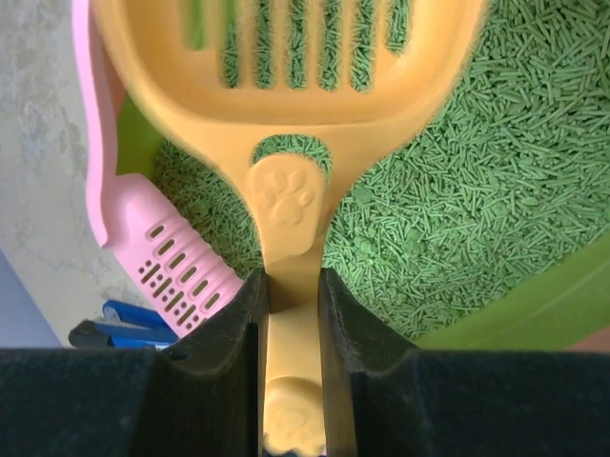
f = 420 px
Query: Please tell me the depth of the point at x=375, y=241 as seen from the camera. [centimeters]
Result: 27.9 cm
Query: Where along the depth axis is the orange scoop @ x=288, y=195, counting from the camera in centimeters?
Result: 12.6 cm
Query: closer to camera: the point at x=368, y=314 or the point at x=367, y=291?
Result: The point at x=368, y=314
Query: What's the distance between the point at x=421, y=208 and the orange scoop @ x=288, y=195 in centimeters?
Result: 15.5 cm
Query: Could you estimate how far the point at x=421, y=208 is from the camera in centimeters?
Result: 26.0 cm
